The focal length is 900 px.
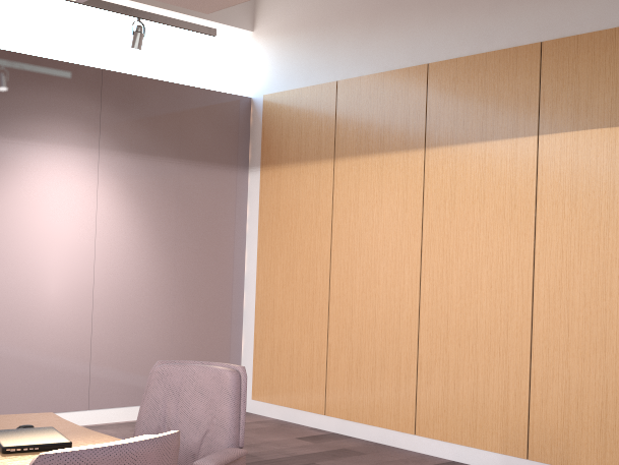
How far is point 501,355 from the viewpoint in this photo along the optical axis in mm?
6341

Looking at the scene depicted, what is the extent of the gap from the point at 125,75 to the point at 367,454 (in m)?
3.87

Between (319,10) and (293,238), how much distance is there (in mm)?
2059

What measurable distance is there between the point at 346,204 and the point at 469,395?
2050mm

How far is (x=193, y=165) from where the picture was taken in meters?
8.48

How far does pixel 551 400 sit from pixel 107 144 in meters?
4.33

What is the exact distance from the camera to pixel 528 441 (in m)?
6.13

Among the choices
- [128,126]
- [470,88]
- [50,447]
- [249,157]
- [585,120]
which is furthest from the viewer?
[249,157]

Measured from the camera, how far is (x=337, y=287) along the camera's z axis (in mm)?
7752

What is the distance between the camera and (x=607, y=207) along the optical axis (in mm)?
5739

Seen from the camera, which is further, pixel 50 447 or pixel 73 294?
pixel 73 294

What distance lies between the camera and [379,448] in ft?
23.2

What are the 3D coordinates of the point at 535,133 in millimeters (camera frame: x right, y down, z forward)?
(1578, -691, 6223)

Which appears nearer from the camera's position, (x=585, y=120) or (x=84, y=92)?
(x=585, y=120)

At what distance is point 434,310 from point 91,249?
3.00 m

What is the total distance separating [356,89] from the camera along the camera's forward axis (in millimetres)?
7706

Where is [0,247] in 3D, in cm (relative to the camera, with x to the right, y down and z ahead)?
(-243, 12, 736)

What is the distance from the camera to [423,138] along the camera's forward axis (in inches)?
278

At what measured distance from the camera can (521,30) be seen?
638cm

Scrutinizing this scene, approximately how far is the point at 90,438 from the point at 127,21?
5.78 m

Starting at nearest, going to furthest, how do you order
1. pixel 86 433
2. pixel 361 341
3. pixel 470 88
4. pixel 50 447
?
pixel 50 447, pixel 86 433, pixel 470 88, pixel 361 341

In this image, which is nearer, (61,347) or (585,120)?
(585,120)

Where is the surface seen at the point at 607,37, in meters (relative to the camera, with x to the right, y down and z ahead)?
(1.95, -1.28, 5.81)
